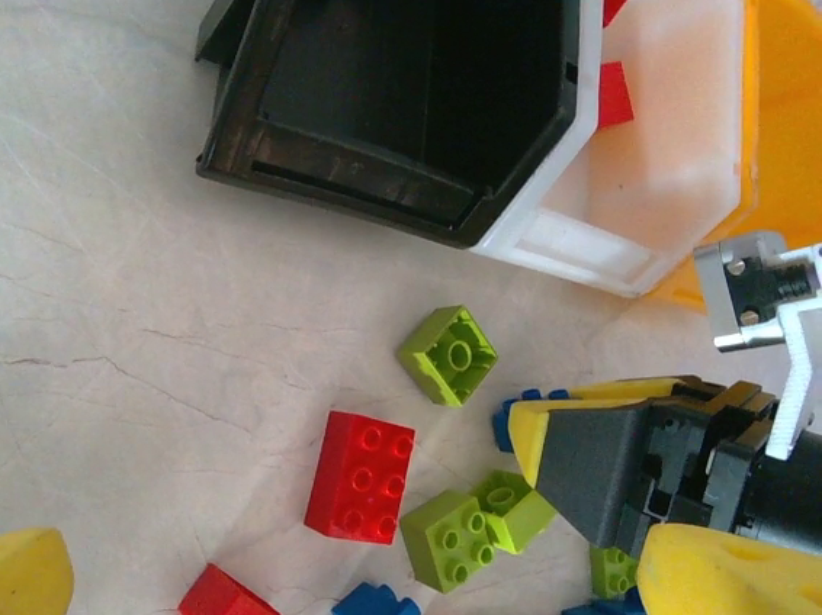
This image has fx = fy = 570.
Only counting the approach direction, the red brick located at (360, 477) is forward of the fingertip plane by 108 millimeters.
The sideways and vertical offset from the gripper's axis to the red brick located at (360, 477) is 4 millimeters right and 73 millimeters down.
